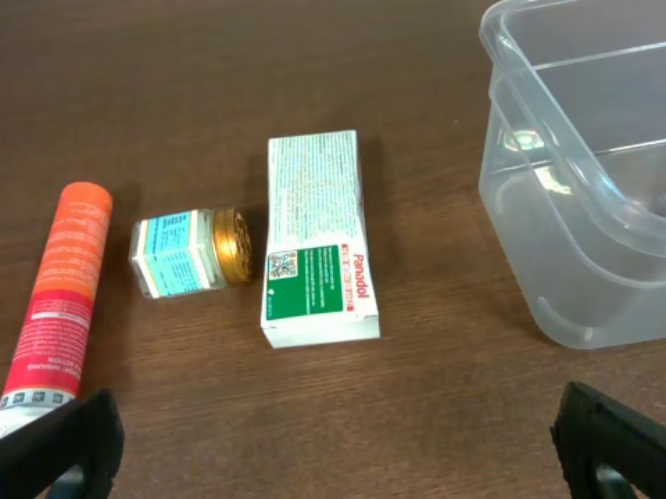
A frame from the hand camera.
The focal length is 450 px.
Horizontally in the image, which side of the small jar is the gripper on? right
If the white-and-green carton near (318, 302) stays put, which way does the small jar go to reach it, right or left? right
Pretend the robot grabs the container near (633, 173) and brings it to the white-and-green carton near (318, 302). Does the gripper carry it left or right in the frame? left
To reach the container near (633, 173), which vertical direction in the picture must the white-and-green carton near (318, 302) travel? up
